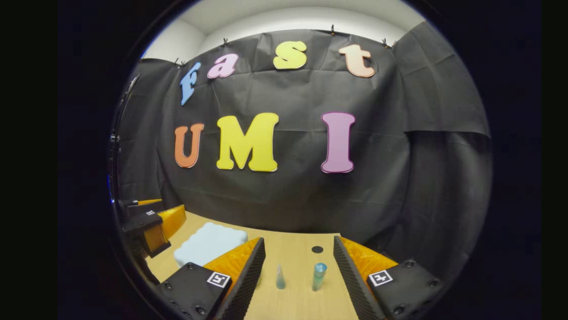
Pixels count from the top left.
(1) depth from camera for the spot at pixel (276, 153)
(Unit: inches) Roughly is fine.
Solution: around 32 in
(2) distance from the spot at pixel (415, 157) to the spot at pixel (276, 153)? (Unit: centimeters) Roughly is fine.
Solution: around 74 cm
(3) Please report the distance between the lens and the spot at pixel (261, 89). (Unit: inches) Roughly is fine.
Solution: around 32 in
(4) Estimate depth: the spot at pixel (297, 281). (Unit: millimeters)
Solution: around 451 mm
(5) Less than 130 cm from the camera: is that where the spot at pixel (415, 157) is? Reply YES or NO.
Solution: YES
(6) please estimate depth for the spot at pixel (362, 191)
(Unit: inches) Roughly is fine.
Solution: around 29 in
